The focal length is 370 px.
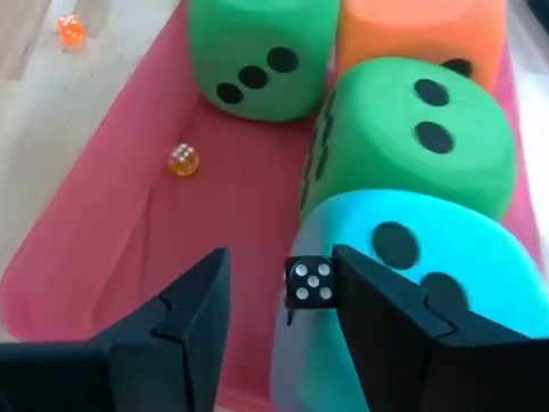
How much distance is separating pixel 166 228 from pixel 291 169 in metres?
0.08

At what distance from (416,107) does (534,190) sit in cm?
16.1

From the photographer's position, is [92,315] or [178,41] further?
[178,41]

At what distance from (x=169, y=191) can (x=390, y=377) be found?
0.544ft

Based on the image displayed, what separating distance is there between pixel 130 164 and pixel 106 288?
0.06 metres

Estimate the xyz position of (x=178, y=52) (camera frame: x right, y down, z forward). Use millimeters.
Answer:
(-53, -86, 204)

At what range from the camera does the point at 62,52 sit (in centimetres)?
25.1

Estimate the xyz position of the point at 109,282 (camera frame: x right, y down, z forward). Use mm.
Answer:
(-82, 38, 180)

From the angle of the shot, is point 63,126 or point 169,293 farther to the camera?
point 63,126

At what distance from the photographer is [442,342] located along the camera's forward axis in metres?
0.06

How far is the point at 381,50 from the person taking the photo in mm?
185

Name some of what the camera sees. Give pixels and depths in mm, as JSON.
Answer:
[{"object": "tiny black die", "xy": [311, 282], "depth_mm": 106}]

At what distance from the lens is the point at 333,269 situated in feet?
0.35

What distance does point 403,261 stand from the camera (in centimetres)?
12.3

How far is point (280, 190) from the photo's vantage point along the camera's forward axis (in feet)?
0.74

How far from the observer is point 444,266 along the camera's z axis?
4.91 inches

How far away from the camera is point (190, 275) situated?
0.09 metres

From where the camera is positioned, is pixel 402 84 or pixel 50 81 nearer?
pixel 402 84
